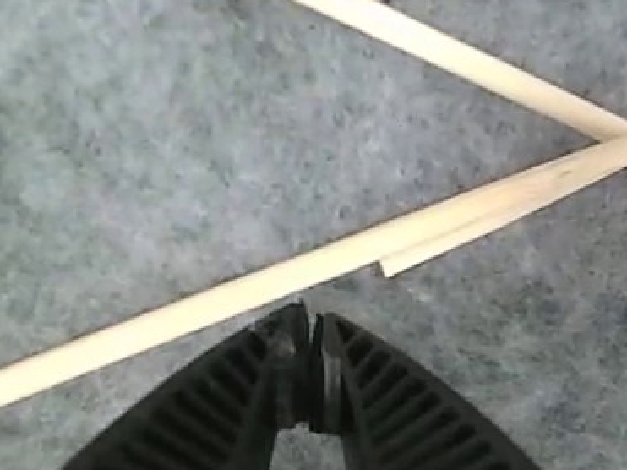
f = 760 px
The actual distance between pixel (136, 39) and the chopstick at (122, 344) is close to 5.2 cm.
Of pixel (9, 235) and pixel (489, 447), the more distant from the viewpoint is pixel (9, 235).
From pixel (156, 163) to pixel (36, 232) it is 2.3 cm.
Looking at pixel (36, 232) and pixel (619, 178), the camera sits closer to pixel (36, 232).
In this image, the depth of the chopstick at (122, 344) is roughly 13.5 cm.
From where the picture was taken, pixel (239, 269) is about 14.0 cm away.
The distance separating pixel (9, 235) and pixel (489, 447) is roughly 8.5 cm.
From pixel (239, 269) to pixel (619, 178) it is 8.0 cm.
